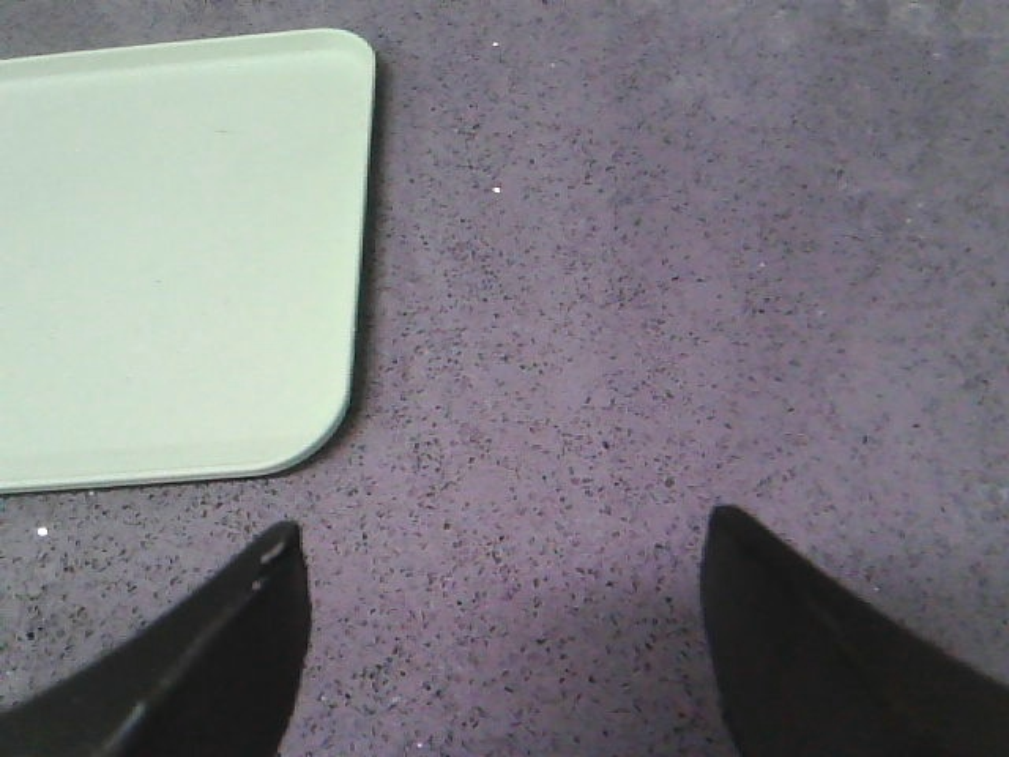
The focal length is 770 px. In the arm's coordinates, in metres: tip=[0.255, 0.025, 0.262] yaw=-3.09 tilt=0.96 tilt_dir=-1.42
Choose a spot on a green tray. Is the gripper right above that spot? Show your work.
Green tray: pixel (175, 253)
Going straight down, the gripper lands at: (591, 739)
Gap right in the picture ≈ -0.178 m
Gap up in the picture ≈ 0.209 m
Picture right, in the arm's axes = (cos(yaw), sin(yaw)) = (cos(-3.09), sin(-3.09)) = (-0.999, -0.052)
Picture up, in the arm's axes = (-sin(yaw), cos(yaw)) = (0.052, -0.999)
Move = gap right * picture right + gap up * picture up = -0.178 * (-0.999, -0.052) + 0.209 * (0.052, -0.999) = (0.189, -0.200) m
New position = tip + move = (0.255, 0.025) + (0.189, -0.200) = (0.444, -0.175) m
Length of the move = sqrt(0.189^2 + (-0.200)^2) = 0.275 m
Lined up (within 0.02 m)? 0.275 >= 0.02, so no
